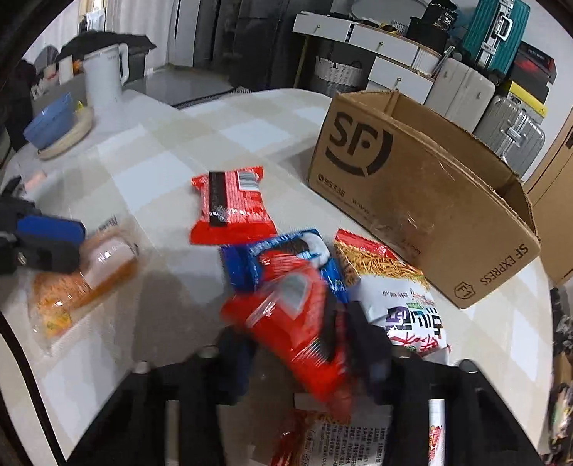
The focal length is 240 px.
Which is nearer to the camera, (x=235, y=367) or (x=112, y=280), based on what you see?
(x=235, y=367)

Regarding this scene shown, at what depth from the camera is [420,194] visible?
0.543 feet

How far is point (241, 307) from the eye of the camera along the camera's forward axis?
92 mm

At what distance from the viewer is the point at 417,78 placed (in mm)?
984

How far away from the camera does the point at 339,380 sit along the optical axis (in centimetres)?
7.7

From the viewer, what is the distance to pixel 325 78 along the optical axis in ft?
4.532

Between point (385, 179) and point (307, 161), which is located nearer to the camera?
point (385, 179)

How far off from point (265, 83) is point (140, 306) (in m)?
2.080

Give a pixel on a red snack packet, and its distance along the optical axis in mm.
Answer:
(293,322), 86 mm

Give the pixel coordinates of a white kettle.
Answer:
[108,71]

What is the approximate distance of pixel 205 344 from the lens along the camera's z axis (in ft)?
0.431

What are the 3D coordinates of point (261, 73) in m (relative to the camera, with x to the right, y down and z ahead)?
(-0.242, -1.381, 1.703)

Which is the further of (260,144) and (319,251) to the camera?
(260,144)

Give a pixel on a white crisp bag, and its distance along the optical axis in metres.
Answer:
(405, 314), 0.119 metres

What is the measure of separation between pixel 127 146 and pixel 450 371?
1.266 feet

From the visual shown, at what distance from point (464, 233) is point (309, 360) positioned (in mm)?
158

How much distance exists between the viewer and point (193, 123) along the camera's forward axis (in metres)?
0.315

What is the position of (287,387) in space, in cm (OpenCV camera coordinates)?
(-0.1, 9.4, 12.2)

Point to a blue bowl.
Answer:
[50,125]

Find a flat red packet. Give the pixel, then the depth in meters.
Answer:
(231, 206), 0.177 meters

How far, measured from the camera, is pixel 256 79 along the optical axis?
1.777m

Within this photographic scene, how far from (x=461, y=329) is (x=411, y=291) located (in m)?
0.102

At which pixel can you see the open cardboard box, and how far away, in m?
(408, 198), 0.175 m
